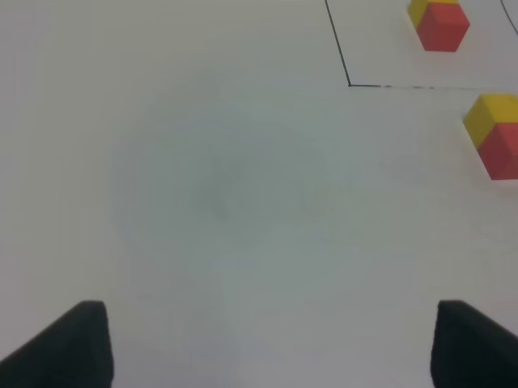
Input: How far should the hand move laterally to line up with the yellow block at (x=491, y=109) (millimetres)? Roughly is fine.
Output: Right: 222 mm
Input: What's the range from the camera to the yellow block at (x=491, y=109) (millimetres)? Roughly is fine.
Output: 484 mm
